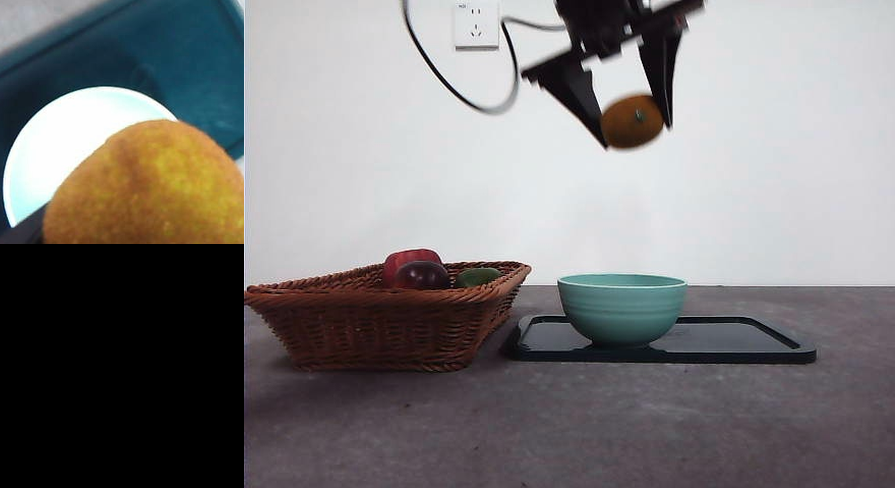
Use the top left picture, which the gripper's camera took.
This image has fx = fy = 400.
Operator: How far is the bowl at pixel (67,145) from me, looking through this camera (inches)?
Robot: 11.8 inches, roughly.
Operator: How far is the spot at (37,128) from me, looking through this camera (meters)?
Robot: Estimated at 0.272 meters.
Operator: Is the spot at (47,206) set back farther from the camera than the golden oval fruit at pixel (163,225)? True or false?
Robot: True.
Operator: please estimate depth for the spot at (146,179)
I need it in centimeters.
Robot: 8.8 centimeters from the camera.
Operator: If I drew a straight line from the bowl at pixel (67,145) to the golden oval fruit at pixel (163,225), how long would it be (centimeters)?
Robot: Estimated: 22.2 centimeters.
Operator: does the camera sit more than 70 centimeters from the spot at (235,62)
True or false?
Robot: False.
